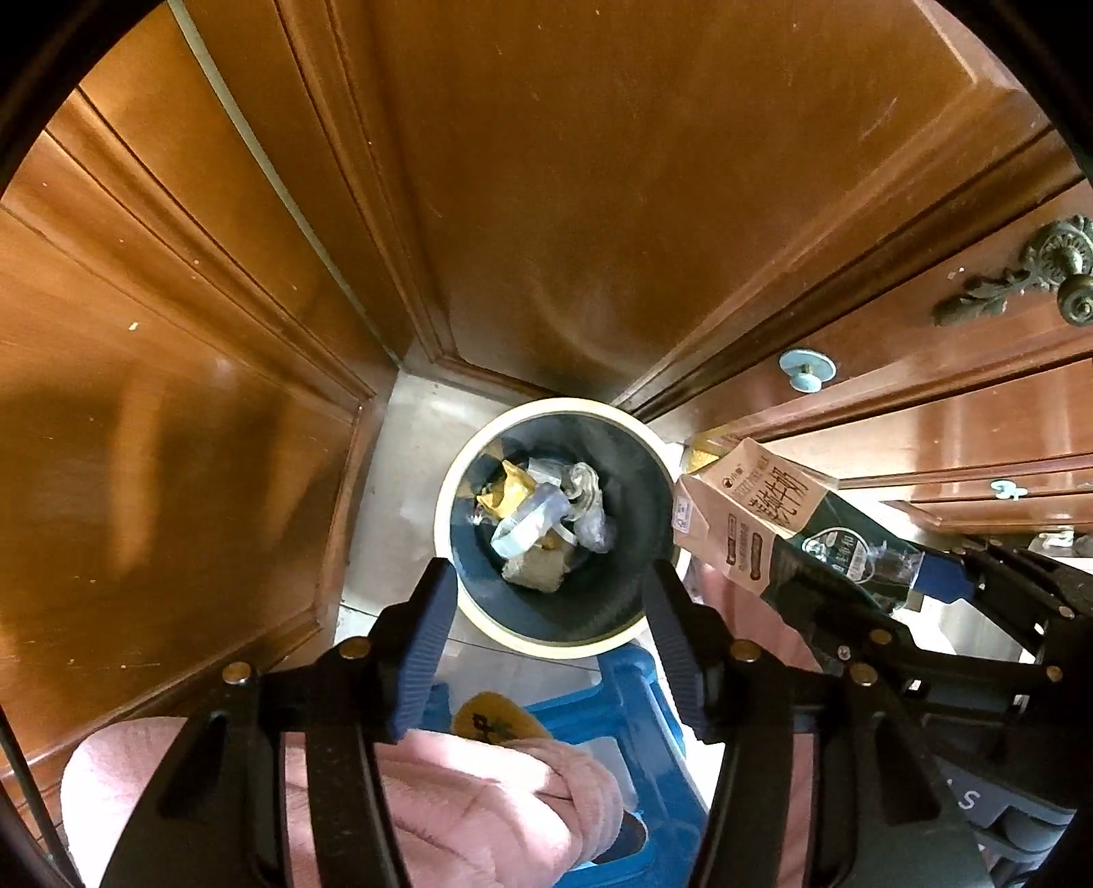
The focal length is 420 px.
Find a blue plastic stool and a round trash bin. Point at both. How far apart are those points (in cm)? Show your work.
Blue plastic stool: pixel (624, 707), depth ≈ 45.0 cm
Round trash bin: pixel (593, 615), depth ≈ 43.9 cm
Gap in the image plane ≈ 14.1 cm
Depth gap = 45.0 - 43.9 = 1.1 cm
Distance = sqrt(gap in the image plane^2 + depth gap^2) = sqrt(14.1^2 + 1.1^2) = 14.1 cm
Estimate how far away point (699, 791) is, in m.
0.293
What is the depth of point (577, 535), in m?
0.532
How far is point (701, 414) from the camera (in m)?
0.385
